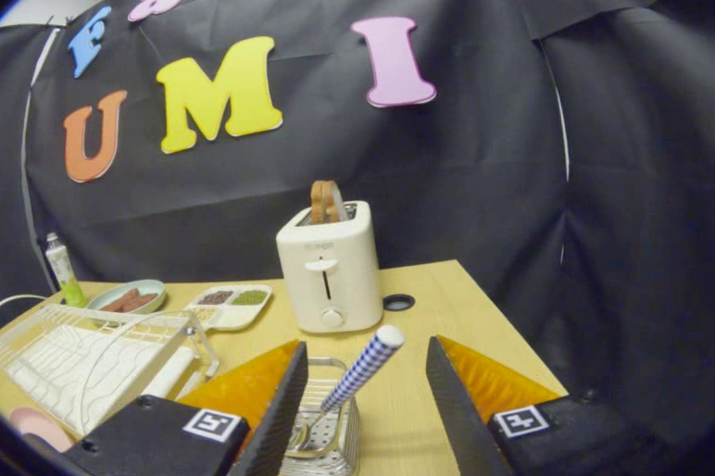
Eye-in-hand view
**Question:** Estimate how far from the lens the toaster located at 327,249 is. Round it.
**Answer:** 35 cm

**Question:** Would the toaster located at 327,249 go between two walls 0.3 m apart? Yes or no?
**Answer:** yes

